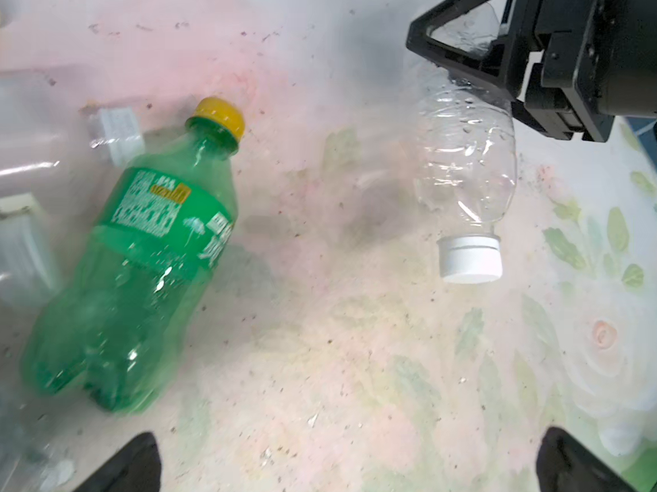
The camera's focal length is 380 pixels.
If the green bottle at [144, 265] tows the white cap at [470, 257] behind it, which way is the pair heading in the image, right or left? Left.
Which of the two gets the smaller horizontal pixel coordinate, the green bottle at [144, 265] or the white cap at [470, 257]? The green bottle.
